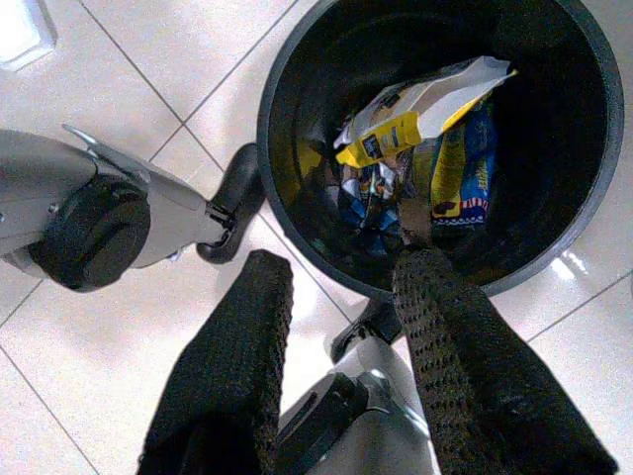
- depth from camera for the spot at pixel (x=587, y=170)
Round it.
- 29 cm
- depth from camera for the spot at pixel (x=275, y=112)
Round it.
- 34 cm
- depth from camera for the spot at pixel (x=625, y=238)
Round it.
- 50 cm
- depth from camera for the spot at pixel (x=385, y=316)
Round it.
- 55 cm
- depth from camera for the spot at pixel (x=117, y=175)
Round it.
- 28 cm
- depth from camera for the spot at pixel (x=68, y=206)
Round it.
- 24 cm
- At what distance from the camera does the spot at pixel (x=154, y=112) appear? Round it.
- 61 cm
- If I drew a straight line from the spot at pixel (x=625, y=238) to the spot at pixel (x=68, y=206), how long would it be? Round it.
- 60 cm
